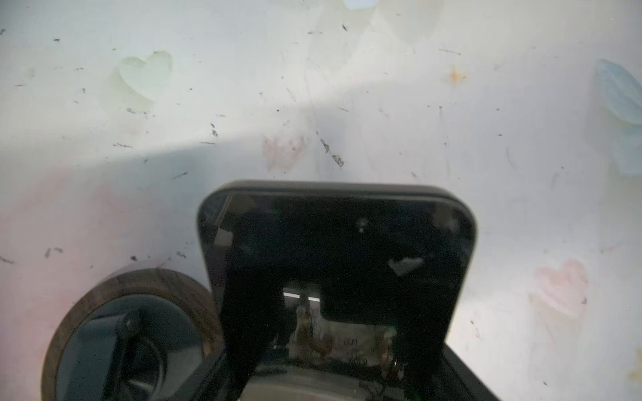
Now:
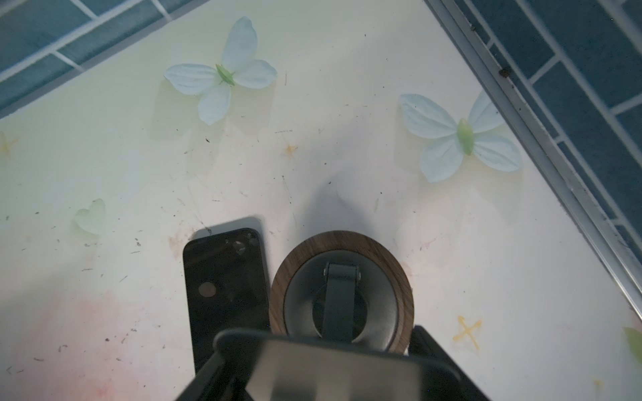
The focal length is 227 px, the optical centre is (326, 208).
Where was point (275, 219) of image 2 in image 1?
[422, 159]
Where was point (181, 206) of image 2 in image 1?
[290, 100]
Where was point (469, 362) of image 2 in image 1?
out of view
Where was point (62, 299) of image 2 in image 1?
[70, 177]
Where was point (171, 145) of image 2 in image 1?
[289, 15]
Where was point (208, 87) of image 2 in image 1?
out of view
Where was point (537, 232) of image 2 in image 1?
out of view
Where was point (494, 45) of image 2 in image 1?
out of view
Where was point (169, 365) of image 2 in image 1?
hidden
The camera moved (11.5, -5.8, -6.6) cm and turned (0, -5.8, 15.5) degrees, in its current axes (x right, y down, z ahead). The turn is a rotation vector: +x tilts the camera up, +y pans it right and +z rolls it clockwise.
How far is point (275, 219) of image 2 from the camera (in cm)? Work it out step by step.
In image 1: (422, 159)
Lens distortion: small
Without the rotation = (422, 159) rotated by (0, 5.8, -15.5) degrees = (432, 129)
Parallax in x = 432 − 275 = 157 px
Pixels from centre = 432 − 326 = 106 px
Depth = (focal length × move right − pixels from centre × move ahead) / parallax = (227 × 11.5 − 106 × (-6.6)) / 157 = (2610.5 − (-699.6)) / 157 = 3310.1 / 157 = 21.1 cm
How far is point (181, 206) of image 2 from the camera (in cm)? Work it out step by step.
In image 1: (290, 100)
Lens distortion: small
Without the rotation = (290, 100) rotated by (0, 5.8, -15.5) degrees = (286, 112)
Parallax in x = 286 − 181 = 105 px
Pixels from centre = 286 − 326 = -40 px
Depth = (focal length × move right − pixels from centre × move ahead) / parallax = (227 × 11.5 − (-40) × (-6.6)) / 105 = (2610.5 − 264) / 105 = 2346.5 / 105 = 22.3 cm
